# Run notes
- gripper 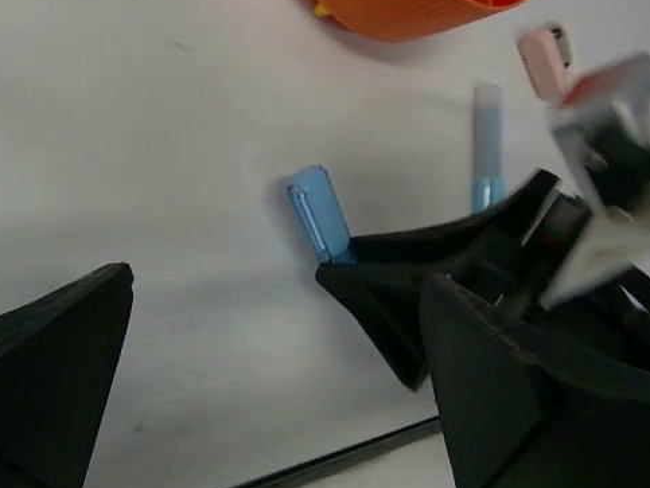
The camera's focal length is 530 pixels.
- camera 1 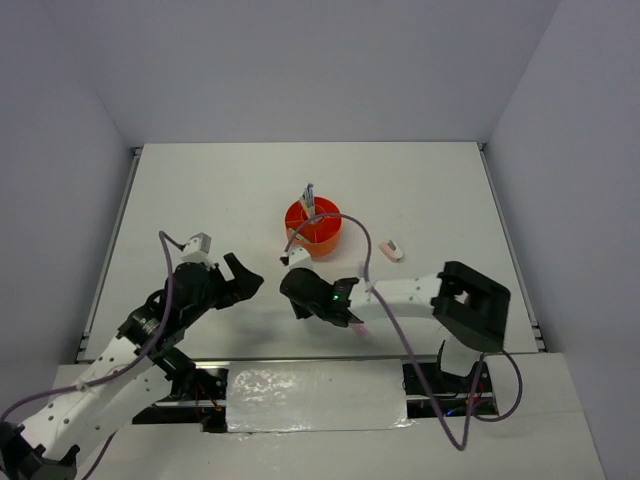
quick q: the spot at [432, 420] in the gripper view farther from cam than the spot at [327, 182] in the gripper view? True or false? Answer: True
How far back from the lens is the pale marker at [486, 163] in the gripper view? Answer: Roughly 41.0 centimetres
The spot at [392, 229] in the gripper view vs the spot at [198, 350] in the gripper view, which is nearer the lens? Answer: The spot at [198, 350] in the gripper view
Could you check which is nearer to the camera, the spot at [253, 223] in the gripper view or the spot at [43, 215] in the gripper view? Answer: The spot at [43, 215] in the gripper view
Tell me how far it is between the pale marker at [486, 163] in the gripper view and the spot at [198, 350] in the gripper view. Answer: Roughly 26.0 centimetres
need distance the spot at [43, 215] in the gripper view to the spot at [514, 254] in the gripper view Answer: Roughly 20.2 centimetres
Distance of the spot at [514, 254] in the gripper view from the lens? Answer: Roughly 21.7 centimetres
